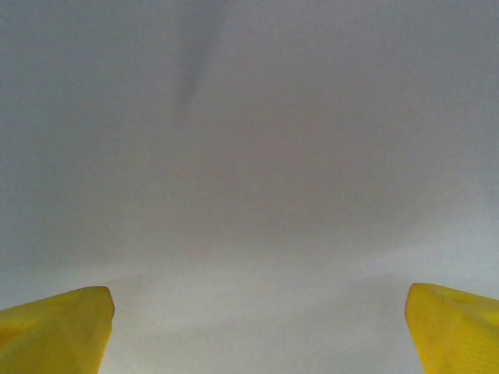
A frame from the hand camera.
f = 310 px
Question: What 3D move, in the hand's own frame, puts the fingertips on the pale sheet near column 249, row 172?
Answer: Left: 0.1 inches, up: 1.3 inches and forward: 0.9 inches

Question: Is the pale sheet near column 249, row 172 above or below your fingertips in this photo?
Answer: Above

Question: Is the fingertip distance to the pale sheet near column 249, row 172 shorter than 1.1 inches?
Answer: No

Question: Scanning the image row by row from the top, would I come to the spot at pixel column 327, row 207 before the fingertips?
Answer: Yes

